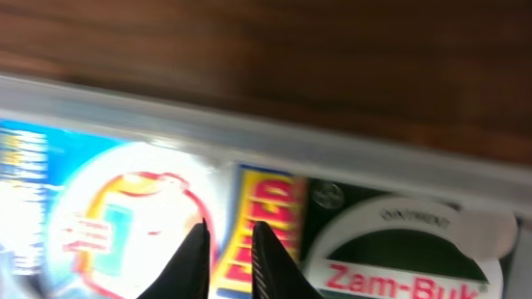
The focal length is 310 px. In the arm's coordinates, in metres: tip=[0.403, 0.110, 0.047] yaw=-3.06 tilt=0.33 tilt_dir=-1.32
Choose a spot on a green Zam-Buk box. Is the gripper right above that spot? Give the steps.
Green Zam-Buk box: pixel (400, 251)
Spot straight below the gripper: (235, 210)
Error right in the image ≈ 0.068 m
Error up in the image ≈ -0.017 m
Image right, in the arm's axes = (cos(yaw), sin(yaw)) = (cos(-3.06), sin(-3.06)) = (-0.997, -0.082)
Image up, in the arm's axes = (-sin(yaw), cos(yaw)) = (0.082, -0.997)
Move = error right × image right + error up × image up = 0.068 × (-0.997, -0.082) + (-0.017) × (0.082, -0.997) = (-0.069, 0.011) m
Goal = tip + move = (0.403, 0.110) + (-0.069, 0.011) = (0.334, 0.121) m
Length of the move = √((-0.069)² + 0.011²) = 0.070 m
Lined up (within 0.02 m)? 0.070 ≥ 0.02, so no
